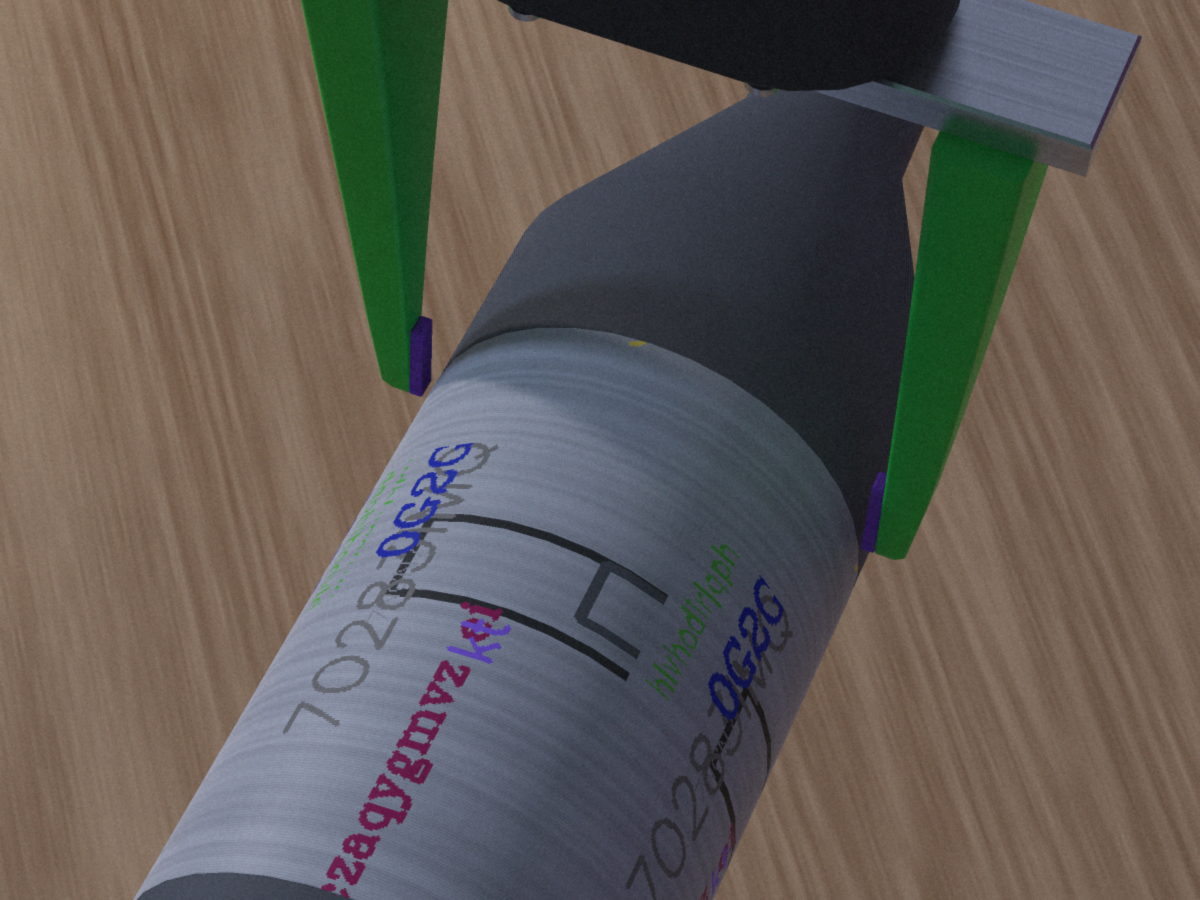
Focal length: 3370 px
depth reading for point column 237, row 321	74.5 centimetres
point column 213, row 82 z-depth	78.5 centimetres
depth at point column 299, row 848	46.2 centimetres
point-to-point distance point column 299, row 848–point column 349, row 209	10.6 centimetres
